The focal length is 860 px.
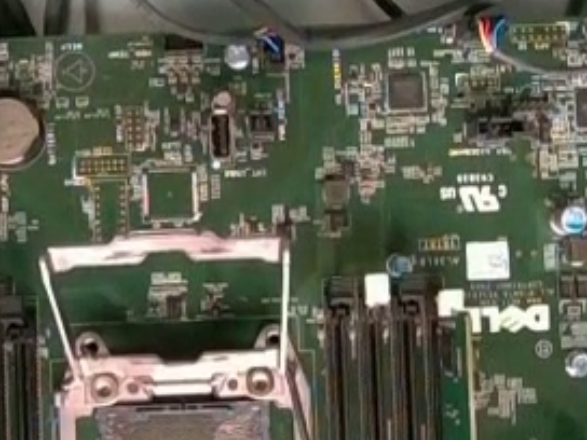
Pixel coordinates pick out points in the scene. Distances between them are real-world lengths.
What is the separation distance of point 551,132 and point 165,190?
0.121m

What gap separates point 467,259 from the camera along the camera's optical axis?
0.266m

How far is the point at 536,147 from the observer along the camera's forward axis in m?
0.270

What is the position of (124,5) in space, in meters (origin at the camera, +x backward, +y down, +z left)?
(-0.280, -0.071, 0.056)

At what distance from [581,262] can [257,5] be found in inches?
4.94

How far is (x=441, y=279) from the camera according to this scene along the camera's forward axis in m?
0.264

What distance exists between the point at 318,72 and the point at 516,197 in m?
0.073

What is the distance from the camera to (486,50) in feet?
0.890

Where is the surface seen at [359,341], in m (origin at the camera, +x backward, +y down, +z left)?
(-0.256, 0.036, -0.019)

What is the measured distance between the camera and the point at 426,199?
0.267 meters

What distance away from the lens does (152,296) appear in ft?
0.849

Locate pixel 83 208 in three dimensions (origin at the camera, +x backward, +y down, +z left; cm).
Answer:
(-25.9, -0.4, 6.5)

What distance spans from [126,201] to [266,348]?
6.2 centimetres

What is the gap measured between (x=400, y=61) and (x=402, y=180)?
3.7 centimetres

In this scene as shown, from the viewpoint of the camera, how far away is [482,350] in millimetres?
264

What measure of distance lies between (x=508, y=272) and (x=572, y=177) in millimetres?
36

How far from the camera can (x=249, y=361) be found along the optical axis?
248 mm

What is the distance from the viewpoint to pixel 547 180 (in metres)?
0.270
